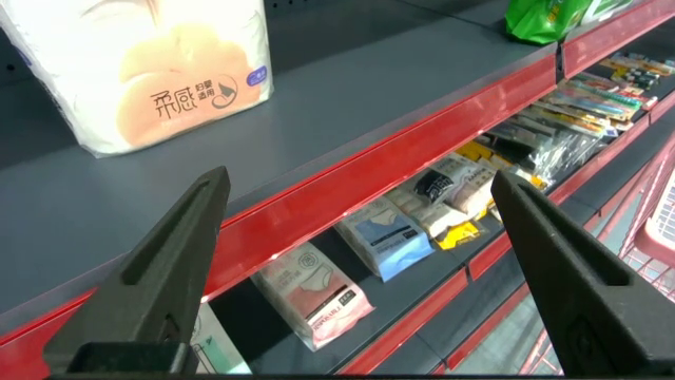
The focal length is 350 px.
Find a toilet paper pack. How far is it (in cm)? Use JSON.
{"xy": [317, 299], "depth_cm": 58.3}
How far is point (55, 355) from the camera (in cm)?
6.4
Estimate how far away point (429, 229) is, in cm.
67.7
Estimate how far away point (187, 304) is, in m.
0.094
